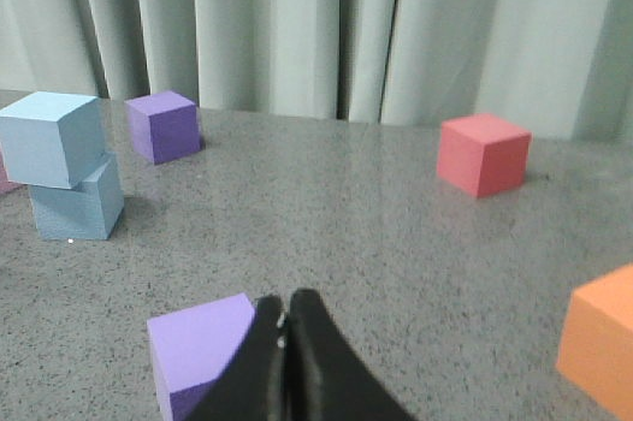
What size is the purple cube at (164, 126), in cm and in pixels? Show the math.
Real size ~ 7.6 cm
Edge pixels: (131, 133), (196, 120)
Size in the image = sqrt((196 - 131)**2 + (133 - 120)**2) = 66 px
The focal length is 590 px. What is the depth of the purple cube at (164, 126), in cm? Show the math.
Distance from the camera = focal length * real size / size in the image = 590 * 7.6 / 66 = 67.9 cm
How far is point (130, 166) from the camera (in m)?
0.67
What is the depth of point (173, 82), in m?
0.86
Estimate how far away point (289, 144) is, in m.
0.71
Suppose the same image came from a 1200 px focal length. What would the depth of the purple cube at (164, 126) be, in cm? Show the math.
Distance from the camera = focal length * real size / size in the image = 1200 * 7.6 / 66 = 138.2 cm
